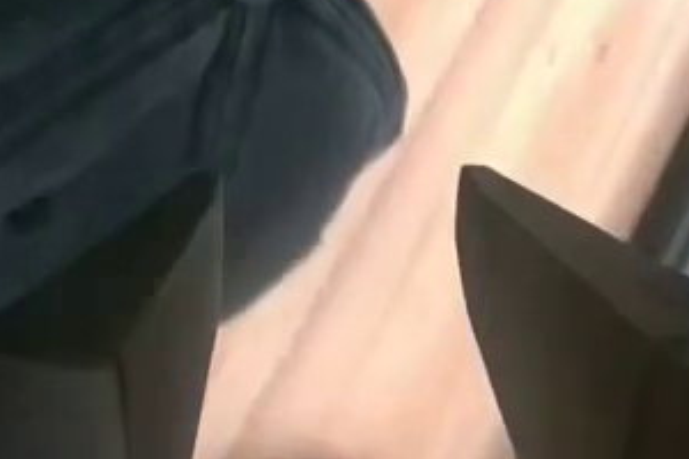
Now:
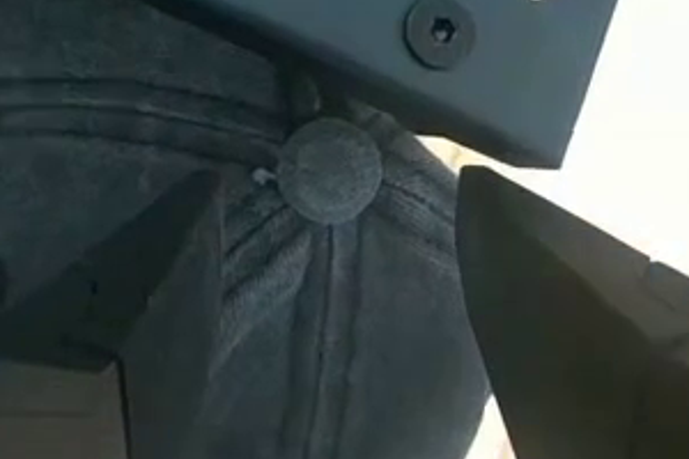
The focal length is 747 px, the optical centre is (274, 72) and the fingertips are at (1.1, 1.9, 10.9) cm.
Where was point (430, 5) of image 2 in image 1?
out of view
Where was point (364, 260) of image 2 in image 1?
[269, 44]
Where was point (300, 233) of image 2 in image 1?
[218, 11]
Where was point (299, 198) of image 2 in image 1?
out of view
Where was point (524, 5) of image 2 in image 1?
out of view
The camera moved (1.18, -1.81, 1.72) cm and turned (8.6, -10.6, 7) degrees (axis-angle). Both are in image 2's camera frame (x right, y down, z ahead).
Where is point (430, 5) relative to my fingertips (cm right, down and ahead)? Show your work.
Match in image 1: out of view, so can't triangulate
Depth ~ 9.5 cm
Right of the camera = (x - centre x) * depth / focal length = (430 - 274) * 9.5 / 747 = 2.0 cm
Down from the camera = (y - centre y) * depth / focal length = (5 - 72) * 9.5 / 747 = -0.9 cm
Offset = (right, down, depth) - fingertips = (2.0, -0.9, 9.5) - (1.1, 1.9, 10.9) = (0.9, -2.8, -1.4) cm
Between the fingers? no
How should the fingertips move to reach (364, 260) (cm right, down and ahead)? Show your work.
Match in image 1: (269, 44)
Lens distortion: small
With the camera's turn undone = (269, 44) rotated by (-8.6, 10.6, -7) degrees = (412, 149)
Disparity in y = 149 - 260 = -111 px
Pixels from centre = 149 - 72 = 77 px
Depth = (focal length * move down - pixels from centre * move ahead) / disparity = (747 * (-1.81) - 77 * 1.72) / (-111) = (-1352.07 - 132.44) / (-111) = -1484.51 / (-111) = 13.4 cm
Right of the camera = (x - centre x) * depth / focal length = (364 - 274) * 13.4 / 747 = 1.6 cm
Down from the camera = (y - centre y) * depth / focal length = (260 - 72) * 13.4 / 747 = 3.4 cm
Offset = (right, down, depth) - fingertips = (1.6, 3.4, 13.4) - (1.1, 1.9, 10.9) = (0.5, 1.5, 2.5) cm
Between the fingers? no
